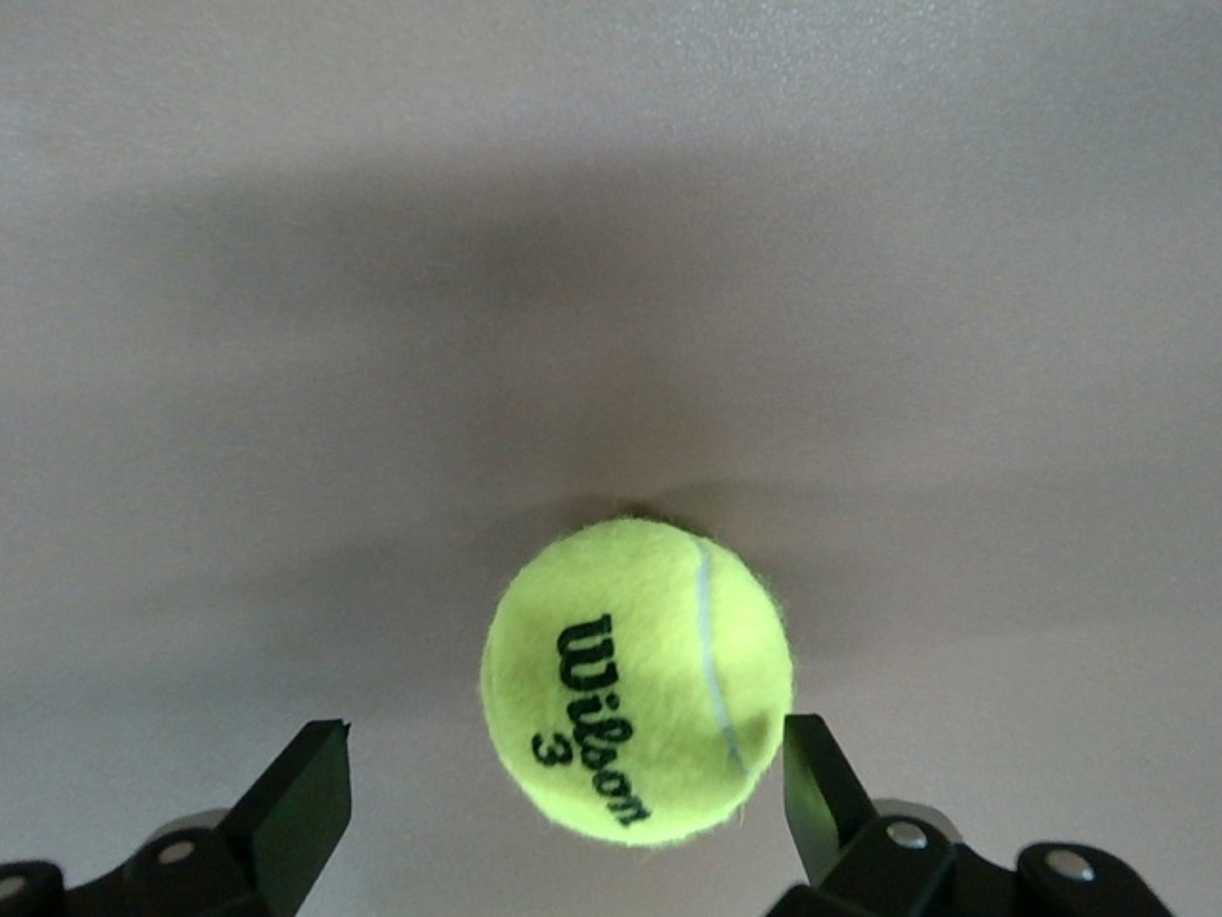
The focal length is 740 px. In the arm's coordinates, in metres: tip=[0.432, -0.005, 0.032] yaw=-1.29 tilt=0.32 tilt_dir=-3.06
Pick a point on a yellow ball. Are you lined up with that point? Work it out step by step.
Yellow ball: at (636, 681)
Going straight down, the gripper lands at: (566, 730)
Gap right in the picture ≈ 0.016 m
Gap up in the picture ≈ 0.027 m
Picture right, in the arm's axes = (cos(yaw), sin(yaw)) = (cos(-1.29), sin(-1.29)) = (0.277, -0.961)
Picture up, in the arm's axes = (-sin(yaw), cos(yaw)) = (0.961, 0.277)
Move = gap right · picture right + gap up · picture up = 0.016 · (0.277, -0.961) + 0.027 · (0.961, 0.277) = (0.030, -0.008) m
Goal = tip + move = (0.432, -0.005) + (0.030, -0.008) = (0.462, -0.013) m
Distance to move = √(0.030² + (-0.008)²) = 0.031 m
Lined up (within 0.02 m)? 0.031 ≥ 0.02, so no
